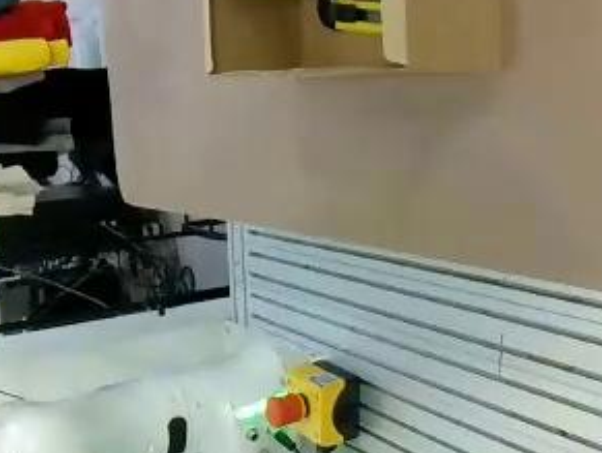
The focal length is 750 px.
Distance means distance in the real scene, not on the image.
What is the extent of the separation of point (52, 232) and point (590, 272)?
2.54 m

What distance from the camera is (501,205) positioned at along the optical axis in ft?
1.57

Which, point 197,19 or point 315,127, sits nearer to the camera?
point 315,127

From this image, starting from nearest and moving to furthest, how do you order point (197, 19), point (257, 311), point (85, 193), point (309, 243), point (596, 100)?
point (596, 100) → point (197, 19) → point (309, 243) → point (257, 311) → point (85, 193)

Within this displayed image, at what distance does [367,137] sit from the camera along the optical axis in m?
0.59

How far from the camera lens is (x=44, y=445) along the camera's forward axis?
2.358 feet

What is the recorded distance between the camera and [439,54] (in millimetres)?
425

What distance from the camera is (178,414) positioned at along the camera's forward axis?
87.2cm

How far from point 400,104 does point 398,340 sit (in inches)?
12.60

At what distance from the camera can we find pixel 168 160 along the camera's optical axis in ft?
2.97

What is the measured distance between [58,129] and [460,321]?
158.3cm

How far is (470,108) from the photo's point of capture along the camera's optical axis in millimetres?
489

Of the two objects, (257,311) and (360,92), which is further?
(257,311)

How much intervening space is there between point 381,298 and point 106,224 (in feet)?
7.22

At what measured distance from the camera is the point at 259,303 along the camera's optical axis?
101.4cm

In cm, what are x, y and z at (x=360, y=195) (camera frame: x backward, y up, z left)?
(-60.2, 2.5, -4.8)

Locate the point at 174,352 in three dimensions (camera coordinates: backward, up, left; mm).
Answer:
(-1261, -216, 216)
